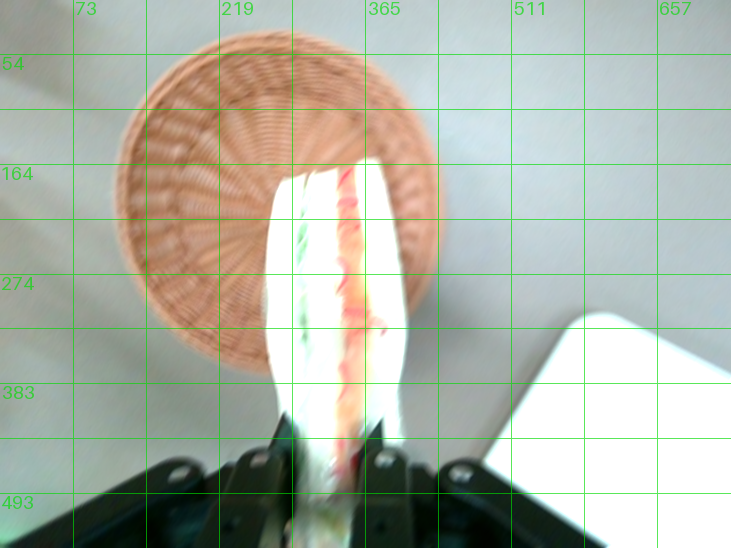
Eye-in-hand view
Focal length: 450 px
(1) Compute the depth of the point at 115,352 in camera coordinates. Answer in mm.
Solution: 491 mm
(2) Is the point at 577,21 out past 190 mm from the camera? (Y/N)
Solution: Y
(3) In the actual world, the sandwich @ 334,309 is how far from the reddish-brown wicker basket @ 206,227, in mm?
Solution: 330 mm
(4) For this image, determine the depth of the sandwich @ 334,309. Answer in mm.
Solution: 150 mm
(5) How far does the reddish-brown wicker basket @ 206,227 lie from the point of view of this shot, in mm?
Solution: 441 mm
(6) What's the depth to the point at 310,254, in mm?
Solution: 162 mm
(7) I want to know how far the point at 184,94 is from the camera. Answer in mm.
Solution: 388 mm
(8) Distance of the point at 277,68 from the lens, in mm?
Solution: 383 mm
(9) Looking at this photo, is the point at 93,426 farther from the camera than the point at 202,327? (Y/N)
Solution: Y
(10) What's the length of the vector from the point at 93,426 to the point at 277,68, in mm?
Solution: 441 mm
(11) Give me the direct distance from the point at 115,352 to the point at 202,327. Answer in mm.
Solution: 141 mm
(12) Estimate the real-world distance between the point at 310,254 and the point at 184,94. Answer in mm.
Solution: 302 mm
